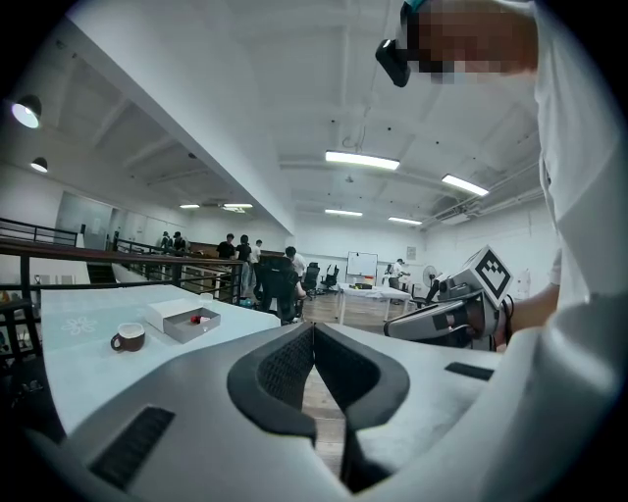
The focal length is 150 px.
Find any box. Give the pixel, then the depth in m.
[186, 323], 0.53 m
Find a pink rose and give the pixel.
I can't answer that: there isn't a pink rose in the photo.
